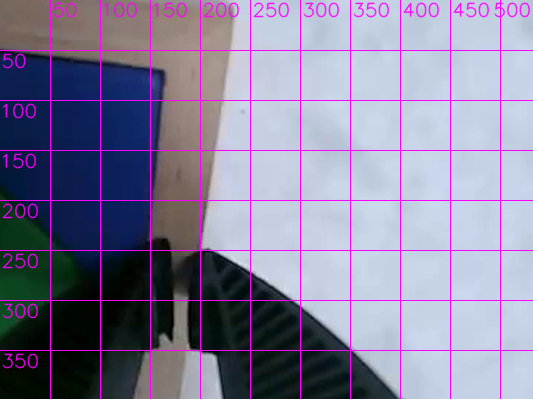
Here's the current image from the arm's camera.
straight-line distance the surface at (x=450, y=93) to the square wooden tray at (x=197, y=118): 4.6 cm.
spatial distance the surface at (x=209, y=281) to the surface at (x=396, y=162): 4.5 cm.
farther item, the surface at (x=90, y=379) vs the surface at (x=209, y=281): The surface at (x=209, y=281).
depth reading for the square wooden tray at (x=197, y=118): 12.2 cm.
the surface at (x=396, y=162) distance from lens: 13.4 cm.
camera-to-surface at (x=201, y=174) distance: 12.8 cm.
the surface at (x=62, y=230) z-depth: 12.8 cm.
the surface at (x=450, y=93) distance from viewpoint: 12.7 cm.
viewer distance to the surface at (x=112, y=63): 11.5 cm.
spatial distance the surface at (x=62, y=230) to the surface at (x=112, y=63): 3.5 cm.
